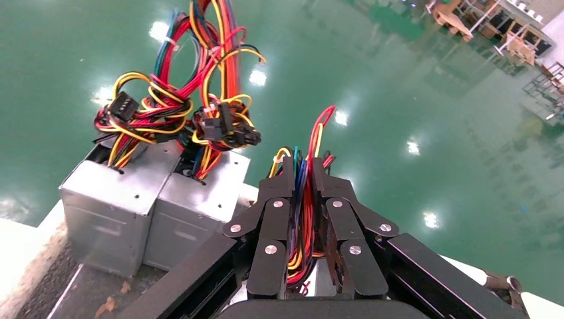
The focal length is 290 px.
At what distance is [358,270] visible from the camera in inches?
3.13

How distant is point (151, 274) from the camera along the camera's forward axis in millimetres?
344

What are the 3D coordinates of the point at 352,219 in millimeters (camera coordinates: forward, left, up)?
(103, -24, -20)

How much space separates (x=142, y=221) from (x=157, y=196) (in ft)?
0.078

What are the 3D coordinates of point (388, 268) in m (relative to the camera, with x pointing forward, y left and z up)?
(0.097, -0.035, -0.035)

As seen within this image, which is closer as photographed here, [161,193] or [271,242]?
[271,242]

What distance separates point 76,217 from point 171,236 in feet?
0.276

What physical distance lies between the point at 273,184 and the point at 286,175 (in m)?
0.011

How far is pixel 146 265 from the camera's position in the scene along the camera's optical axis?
34.8 cm

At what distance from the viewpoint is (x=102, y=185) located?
0.768ft

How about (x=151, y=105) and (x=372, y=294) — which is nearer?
(x=372, y=294)

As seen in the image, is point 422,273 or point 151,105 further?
point 151,105

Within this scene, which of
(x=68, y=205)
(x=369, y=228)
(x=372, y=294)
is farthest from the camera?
(x=68, y=205)

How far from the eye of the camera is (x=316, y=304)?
0.064m

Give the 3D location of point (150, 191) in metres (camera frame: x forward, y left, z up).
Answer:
(0.248, 0.114, -0.025)

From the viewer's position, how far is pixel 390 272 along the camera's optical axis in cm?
9.6

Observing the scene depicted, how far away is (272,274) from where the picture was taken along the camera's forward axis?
0.079 metres

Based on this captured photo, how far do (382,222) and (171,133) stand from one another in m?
0.219

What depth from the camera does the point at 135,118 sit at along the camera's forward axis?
25.3cm

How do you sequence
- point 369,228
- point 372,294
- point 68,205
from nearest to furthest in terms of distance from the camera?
1. point 372,294
2. point 369,228
3. point 68,205

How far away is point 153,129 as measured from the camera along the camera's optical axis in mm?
250

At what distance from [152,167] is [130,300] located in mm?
169
